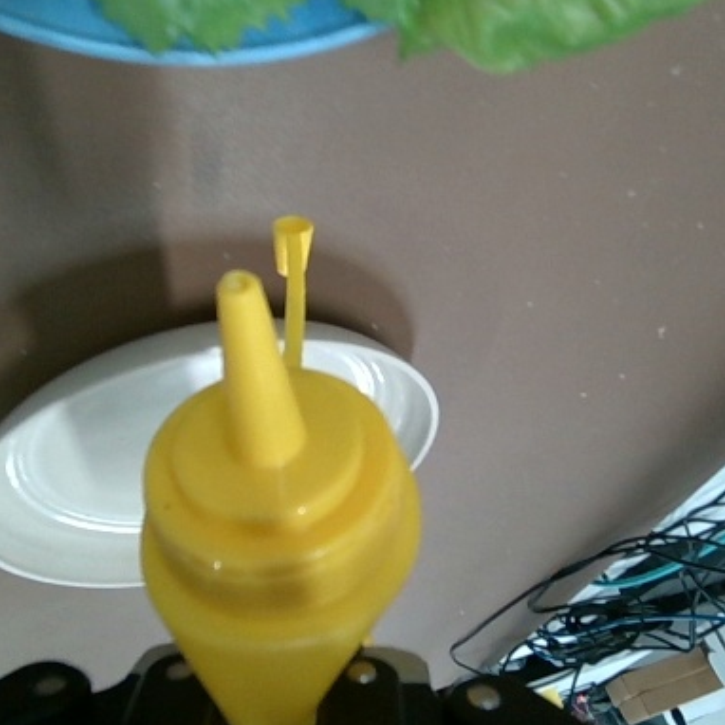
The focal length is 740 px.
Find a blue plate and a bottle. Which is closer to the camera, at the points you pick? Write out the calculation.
Blue plate: pixel (130, 35), depth ≈ 15.1 cm
Bottle: pixel (281, 500), depth ≈ 9.9 cm
Depths: 9.9 < 15.1
Answer: bottle
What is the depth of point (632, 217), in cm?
30.4
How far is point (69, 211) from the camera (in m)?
0.211
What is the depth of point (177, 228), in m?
0.229
